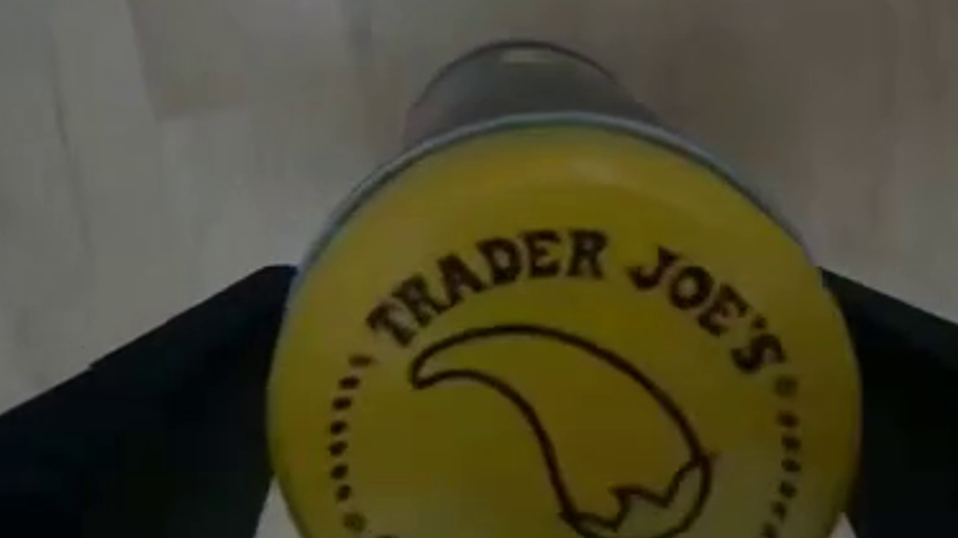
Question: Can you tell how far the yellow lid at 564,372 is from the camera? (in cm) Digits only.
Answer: 6.7

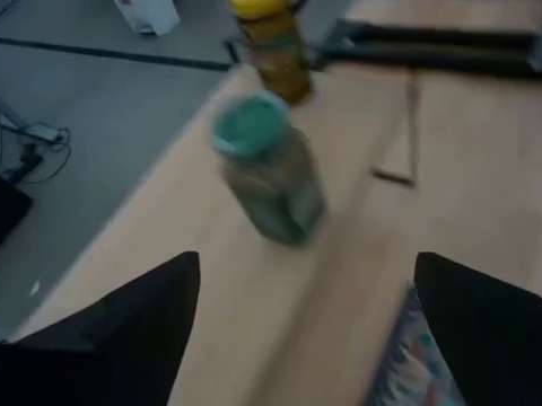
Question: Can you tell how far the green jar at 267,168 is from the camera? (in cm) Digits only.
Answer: 19.1

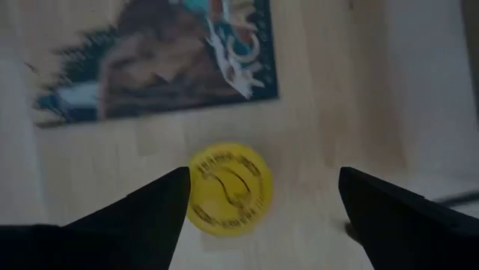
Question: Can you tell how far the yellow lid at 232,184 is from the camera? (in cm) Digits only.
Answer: 12.3

